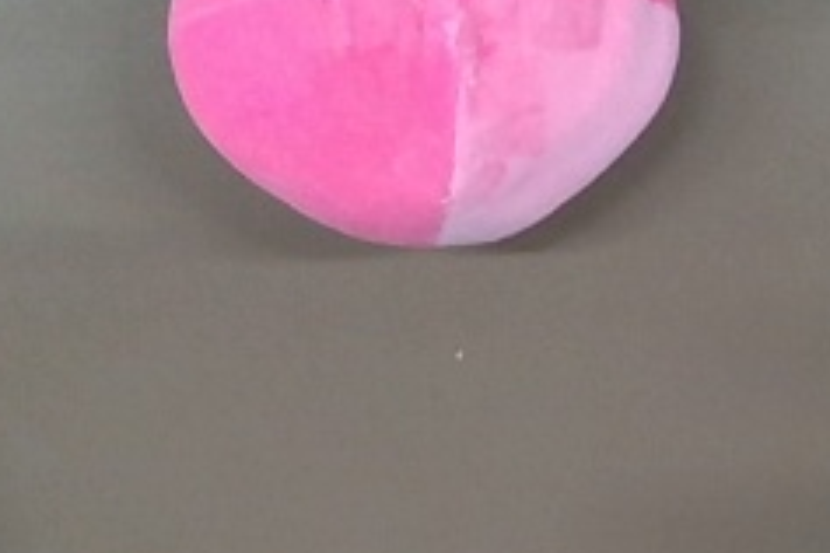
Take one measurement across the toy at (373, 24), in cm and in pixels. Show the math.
Actual span ≈ 18.3 cm
Opposite edges: (169, 34), (673, 10)
Span in pixels = sqrt((673 - 169)^2 + (34 - 10)^2) = 505 px
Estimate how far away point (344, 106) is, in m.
0.464
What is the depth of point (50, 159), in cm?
58.4
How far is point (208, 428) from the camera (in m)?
0.609
